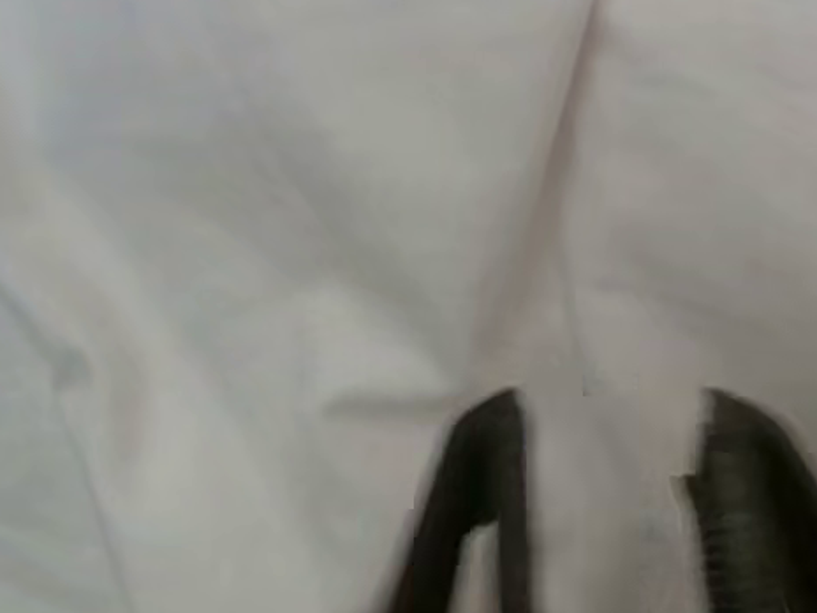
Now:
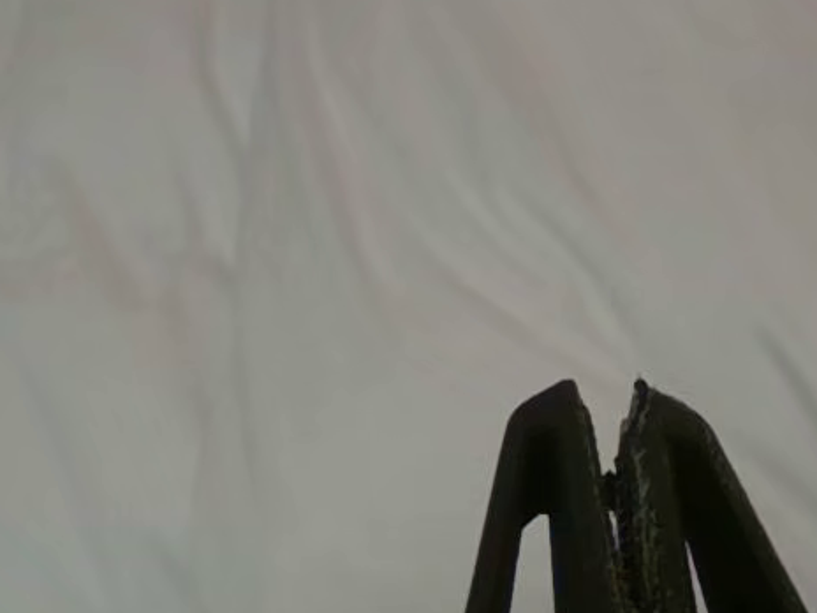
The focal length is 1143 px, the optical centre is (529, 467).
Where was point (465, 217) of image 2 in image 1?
out of view
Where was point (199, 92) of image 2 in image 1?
out of view
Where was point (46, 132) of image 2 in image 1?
out of view
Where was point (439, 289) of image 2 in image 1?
out of view
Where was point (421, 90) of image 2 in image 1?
out of view
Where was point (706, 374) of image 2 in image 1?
out of view
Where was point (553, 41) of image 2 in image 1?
out of view
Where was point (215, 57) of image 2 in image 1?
out of view
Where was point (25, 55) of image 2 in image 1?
out of view
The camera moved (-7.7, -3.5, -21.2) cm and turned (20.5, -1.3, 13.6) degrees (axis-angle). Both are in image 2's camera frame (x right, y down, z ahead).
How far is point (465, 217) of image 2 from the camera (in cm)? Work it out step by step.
In image 1: out of view, so can't triangulate
Depth by eye: about 46.3 cm
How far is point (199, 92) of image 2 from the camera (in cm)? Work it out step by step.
In image 1: out of view, so can't triangulate
Depth by eye: about 65.2 cm
